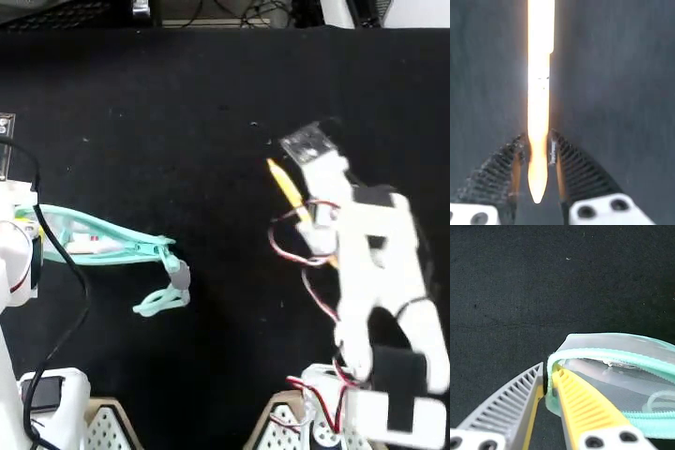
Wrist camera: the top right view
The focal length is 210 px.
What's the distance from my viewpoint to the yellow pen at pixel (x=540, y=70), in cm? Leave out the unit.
12.2

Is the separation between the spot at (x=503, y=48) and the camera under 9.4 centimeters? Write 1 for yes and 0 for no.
0

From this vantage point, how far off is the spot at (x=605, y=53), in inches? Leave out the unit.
5.8

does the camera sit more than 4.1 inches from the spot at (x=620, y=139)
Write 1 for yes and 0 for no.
1

